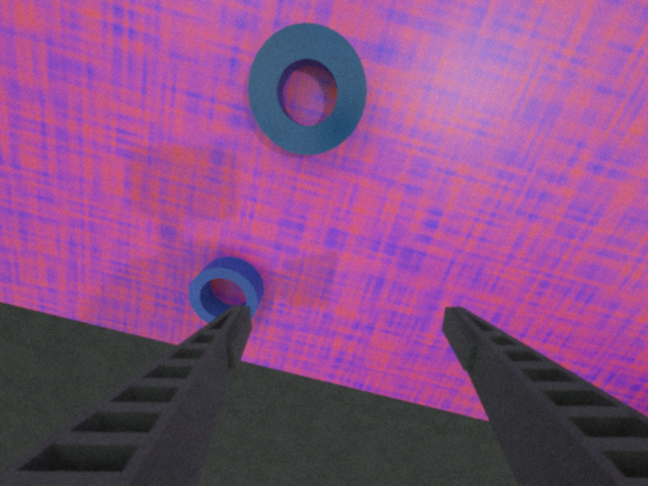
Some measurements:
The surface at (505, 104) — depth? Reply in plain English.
Around 0.18 metres.
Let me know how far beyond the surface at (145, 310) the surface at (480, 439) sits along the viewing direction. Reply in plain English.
1.18 metres, approximately.
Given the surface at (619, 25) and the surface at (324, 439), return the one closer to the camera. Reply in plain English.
The surface at (619, 25) is closer to the camera.
